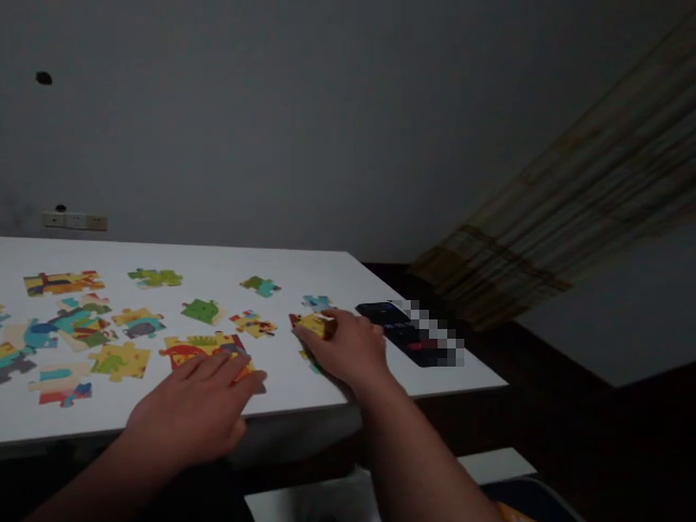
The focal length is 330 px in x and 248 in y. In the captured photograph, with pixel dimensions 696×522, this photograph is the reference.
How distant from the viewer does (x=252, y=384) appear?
0.331m

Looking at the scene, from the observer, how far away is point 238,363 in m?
0.353

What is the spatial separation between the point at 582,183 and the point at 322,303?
168.3 cm

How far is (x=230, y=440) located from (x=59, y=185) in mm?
1391

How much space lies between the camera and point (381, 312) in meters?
0.628

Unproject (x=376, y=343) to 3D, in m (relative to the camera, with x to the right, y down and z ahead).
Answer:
(0.037, 0.144, 0.483)

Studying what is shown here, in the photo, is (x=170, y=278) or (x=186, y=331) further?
(x=170, y=278)

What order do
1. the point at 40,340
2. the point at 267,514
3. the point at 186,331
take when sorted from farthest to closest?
1. the point at 267,514
2. the point at 186,331
3. the point at 40,340

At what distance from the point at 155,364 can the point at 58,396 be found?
112 mm

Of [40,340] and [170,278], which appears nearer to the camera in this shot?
[40,340]

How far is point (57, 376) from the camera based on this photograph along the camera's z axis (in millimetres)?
243

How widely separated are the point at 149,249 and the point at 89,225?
0.907m

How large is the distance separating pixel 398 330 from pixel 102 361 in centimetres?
45.3

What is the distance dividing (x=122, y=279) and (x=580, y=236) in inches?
76.36

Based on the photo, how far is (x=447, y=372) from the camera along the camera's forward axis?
573 millimetres

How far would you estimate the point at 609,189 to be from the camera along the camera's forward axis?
6.160 feet

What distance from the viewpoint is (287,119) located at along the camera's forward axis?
182.4cm

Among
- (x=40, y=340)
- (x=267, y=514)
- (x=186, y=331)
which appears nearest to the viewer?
(x=40, y=340)

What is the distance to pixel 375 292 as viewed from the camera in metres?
0.694

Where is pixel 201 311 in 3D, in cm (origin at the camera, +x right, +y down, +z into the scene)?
(-19.6, 8.9, 43.8)

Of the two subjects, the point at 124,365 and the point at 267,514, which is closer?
the point at 124,365

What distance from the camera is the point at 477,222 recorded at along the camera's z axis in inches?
85.14

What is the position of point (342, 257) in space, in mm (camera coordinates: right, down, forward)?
(-14, -9, 767)
